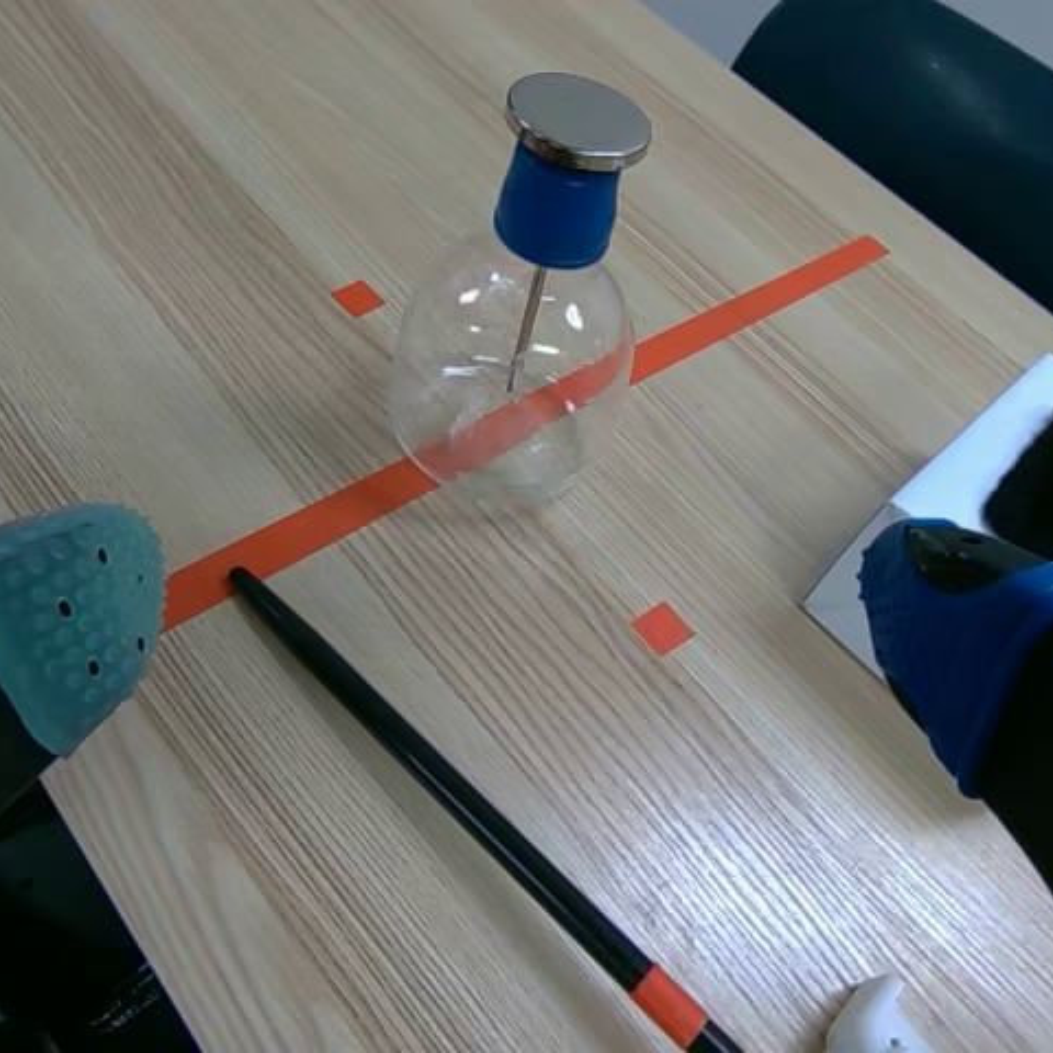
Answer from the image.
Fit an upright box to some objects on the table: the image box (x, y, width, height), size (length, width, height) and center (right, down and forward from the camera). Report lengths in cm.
- clear glass bottle: [388, 75, 261, 430]; [7.5, 7.3, 15.4]; [-0.3, -6.9, 31.5] cm

